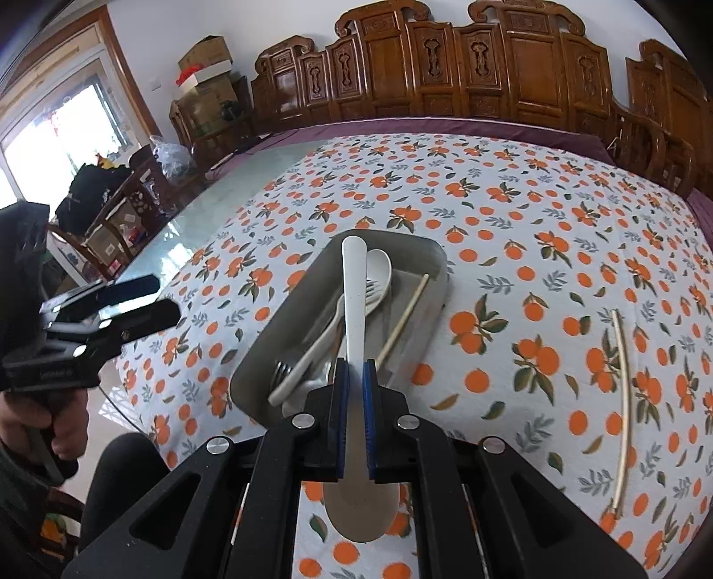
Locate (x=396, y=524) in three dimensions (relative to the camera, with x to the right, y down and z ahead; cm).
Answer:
(3.0, 16.3, 14.9)

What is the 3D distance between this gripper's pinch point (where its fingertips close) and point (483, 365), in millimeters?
137

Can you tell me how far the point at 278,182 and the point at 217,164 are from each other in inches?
46.55

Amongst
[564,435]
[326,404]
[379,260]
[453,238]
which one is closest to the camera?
[326,404]

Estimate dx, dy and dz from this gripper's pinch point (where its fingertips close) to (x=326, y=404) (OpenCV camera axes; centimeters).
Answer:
(-1.1, -0.1, -3.9)

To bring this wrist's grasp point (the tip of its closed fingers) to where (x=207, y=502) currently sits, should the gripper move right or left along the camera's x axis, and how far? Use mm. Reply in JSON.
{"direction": "left", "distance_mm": 35}

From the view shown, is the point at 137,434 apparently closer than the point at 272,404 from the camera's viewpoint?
No

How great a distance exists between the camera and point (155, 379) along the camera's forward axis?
299 mm

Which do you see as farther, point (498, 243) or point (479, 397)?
point (498, 243)

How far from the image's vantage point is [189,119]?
52.77 inches

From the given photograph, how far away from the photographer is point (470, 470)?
0.06m

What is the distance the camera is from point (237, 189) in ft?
2.13

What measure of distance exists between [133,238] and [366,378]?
1.54m

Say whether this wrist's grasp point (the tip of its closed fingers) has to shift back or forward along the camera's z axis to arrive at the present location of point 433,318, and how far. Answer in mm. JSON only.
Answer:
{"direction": "forward", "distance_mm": 111}

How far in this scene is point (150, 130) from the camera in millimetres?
1353

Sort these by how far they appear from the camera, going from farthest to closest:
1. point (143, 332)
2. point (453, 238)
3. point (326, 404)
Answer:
1. point (453, 238)
2. point (143, 332)
3. point (326, 404)

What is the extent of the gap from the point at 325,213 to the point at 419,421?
0.40m

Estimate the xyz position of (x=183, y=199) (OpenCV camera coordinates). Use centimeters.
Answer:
(-110.7, -65.4, 143.3)

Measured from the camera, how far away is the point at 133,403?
28.1cm

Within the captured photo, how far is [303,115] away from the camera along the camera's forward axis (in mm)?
1397

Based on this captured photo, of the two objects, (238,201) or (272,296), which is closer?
(272,296)

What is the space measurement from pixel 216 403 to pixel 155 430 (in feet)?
0.36

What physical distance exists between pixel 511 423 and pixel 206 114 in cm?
215.2

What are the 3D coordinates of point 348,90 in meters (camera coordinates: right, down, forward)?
(-0.034, -1.123, 1.153)

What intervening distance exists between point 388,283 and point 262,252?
0.778 ft

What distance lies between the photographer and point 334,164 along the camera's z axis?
22.10 inches

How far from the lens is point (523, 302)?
235 millimetres
